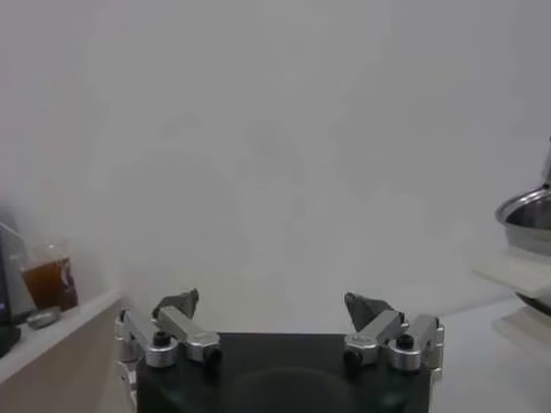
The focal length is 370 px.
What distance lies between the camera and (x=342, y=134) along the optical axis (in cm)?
65.5

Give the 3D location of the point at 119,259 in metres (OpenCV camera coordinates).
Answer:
(-0.304, 0.104, 0.702)

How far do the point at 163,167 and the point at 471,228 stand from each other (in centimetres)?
56.3

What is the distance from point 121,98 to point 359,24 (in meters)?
0.44

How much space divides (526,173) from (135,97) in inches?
27.62

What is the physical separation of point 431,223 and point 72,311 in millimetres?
646

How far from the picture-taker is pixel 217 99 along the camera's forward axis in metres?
0.66

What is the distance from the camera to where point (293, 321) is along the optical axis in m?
0.69

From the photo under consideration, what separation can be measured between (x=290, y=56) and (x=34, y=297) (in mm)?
609

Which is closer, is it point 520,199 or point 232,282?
point 520,199

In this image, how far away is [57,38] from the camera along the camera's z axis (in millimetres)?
664

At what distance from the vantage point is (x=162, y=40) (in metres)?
0.66

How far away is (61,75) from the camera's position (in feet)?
2.20

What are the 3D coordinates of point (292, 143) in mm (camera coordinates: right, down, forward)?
(29, -113, 662)

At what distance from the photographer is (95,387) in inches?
29.09

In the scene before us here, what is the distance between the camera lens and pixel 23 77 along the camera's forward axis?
0.68 meters

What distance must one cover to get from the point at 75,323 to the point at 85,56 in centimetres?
47.4

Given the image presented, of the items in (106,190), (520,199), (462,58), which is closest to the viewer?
(520,199)

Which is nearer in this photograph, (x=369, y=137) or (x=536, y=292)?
(x=536, y=292)

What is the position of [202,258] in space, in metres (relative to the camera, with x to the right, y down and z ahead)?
(-0.139, 0.099, 0.693)

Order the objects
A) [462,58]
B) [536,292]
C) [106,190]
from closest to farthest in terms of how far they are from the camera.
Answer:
[536,292] < [462,58] < [106,190]

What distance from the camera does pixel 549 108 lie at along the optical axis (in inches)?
24.74
